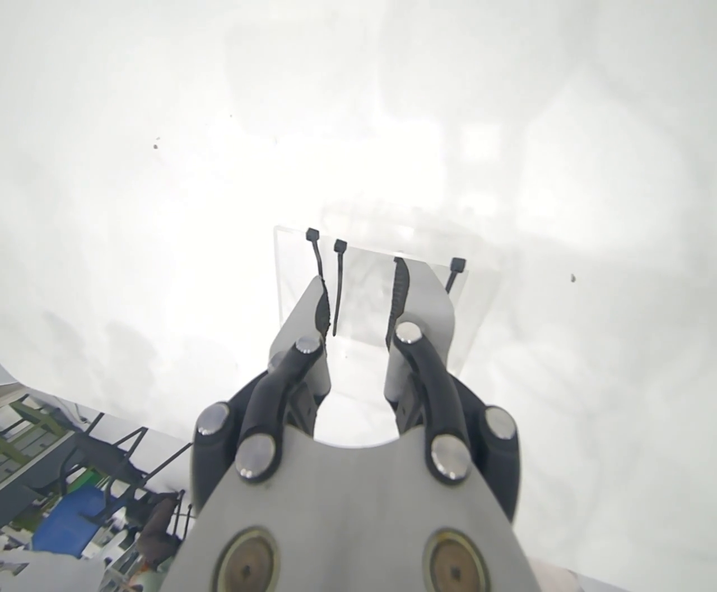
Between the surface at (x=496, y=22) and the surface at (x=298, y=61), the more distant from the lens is the surface at (x=298, y=61).
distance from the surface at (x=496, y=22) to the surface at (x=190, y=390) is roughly 391 mm
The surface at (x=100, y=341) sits 282 mm from the camera.
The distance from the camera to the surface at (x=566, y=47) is 83 mm.
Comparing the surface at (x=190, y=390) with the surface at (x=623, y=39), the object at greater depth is the surface at (x=190, y=390).
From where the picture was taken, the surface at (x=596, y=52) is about 82 mm away.
